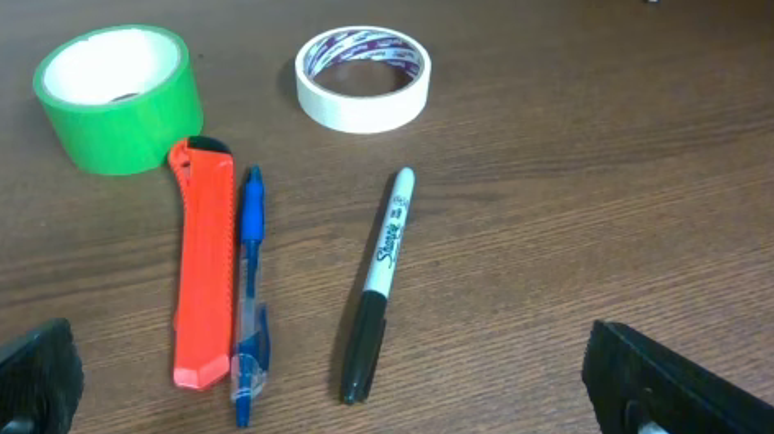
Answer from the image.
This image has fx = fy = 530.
(1) Suppose a robot drags the orange cutter a little to the left. Relative to the image, is that toward the centre or away from the centre? Format: JSON
Solution: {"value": "away from the centre"}
(2) If the robot finishes with the white roll located at (376, 113) and moves on to the green roll located at (113, 82), is its sideways motion in the image to the left or right? Format: JSON
Solution: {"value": "left"}
(3) Of the two upright gridlines in a rule-of-thirds overlay, which one, right or left, is more distant from the orange cutter? Format: JSON
Solution: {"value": "right"}
(4) Starting at the green roll located at (113, 82) in the picture, which direction, left or right, leads horizontally to the white roll located at (376, 113)? Format: JSON
Solution: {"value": "right"}
